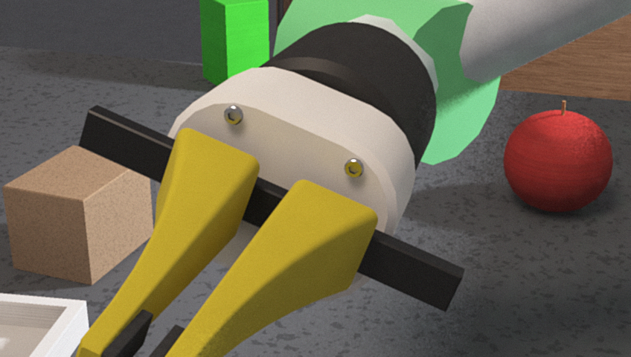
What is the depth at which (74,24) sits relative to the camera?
4.112 meters

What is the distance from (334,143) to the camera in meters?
0.242

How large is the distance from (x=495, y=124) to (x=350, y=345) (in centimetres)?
38.3

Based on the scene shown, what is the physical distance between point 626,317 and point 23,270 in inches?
14.69

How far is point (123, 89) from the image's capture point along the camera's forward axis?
3.109ft

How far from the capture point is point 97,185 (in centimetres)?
58.8

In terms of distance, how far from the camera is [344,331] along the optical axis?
0.544 metres

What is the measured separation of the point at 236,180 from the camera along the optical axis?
22.9 centimetres

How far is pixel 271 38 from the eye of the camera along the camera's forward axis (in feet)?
12.847

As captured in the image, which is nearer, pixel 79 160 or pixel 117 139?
pixel 117 139

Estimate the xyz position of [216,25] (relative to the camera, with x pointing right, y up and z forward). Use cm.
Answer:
(-9.7, 14.9, 92.8)

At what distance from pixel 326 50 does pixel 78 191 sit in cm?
33.0

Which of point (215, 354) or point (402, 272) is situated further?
point (402, 272)

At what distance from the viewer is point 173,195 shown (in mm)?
214

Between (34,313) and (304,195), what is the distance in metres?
0.350

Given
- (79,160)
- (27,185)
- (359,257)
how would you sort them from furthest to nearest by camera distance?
(79,160) > (27,185) > (359,257)

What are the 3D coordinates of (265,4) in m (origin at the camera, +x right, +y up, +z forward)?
(-0.048, 0.168, 0.919)

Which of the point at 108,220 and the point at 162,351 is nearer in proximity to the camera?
the point at 162,351

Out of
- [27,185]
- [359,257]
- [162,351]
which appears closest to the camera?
[162,351]

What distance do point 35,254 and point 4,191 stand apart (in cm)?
4.4

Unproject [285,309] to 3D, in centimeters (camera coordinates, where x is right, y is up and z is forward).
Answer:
(-0.7, -3.0, 21.8)

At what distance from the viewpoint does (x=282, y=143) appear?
24.5 centimetres

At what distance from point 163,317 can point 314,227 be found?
1.163 feet
